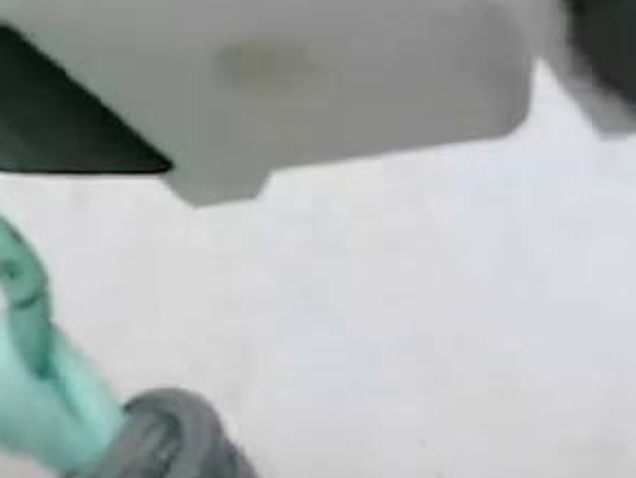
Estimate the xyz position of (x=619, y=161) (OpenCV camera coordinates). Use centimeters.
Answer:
(7.9, -2.0, 27.0)

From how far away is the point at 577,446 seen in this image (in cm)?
25.1

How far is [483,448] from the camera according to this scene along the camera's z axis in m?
0.258

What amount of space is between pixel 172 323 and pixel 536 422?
0.111m

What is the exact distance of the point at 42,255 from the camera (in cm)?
31.8

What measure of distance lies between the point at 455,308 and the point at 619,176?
0.179 feet

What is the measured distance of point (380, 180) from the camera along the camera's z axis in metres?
0.289

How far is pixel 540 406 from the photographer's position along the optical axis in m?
0.257

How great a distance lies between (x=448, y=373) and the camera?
266mm

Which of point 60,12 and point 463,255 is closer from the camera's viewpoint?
point 60,12

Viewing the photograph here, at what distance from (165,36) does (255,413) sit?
0.692 feet

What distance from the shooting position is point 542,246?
10.59 inches

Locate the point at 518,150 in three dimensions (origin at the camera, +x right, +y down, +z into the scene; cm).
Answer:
(5.5, -2.4, 27.9)

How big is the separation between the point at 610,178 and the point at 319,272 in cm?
8.3

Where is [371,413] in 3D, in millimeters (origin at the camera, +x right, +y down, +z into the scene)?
(15, 48, 270)

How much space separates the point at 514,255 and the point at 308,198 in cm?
6.3

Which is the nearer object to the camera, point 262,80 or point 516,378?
point 262,80

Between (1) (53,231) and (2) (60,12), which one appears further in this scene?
(1) (53,231)

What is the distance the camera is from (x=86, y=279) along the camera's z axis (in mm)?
310

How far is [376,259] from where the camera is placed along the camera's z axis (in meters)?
0.282

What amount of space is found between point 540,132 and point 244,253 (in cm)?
9.0
